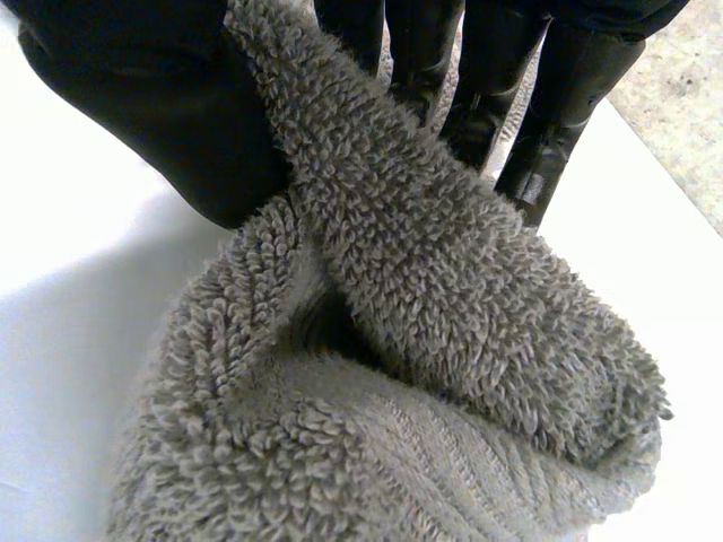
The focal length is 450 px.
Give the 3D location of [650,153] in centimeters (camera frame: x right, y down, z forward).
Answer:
(37.7, -14.7, 56.8)

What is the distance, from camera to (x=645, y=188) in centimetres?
51.3

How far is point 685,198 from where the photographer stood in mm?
557

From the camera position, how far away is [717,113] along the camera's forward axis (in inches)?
20.90

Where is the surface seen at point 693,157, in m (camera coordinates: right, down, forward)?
(0.426, -0.139, 0.559)

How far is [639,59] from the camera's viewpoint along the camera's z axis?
56.5 centimetres

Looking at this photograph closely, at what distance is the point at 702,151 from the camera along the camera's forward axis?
1.809 ft

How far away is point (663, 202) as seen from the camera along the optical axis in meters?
0.521

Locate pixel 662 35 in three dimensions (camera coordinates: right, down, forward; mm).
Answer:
(377, -286, 544)

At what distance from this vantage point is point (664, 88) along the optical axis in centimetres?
55.7

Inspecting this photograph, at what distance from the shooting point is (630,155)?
0.535 meters

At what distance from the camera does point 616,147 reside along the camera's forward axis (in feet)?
1.722
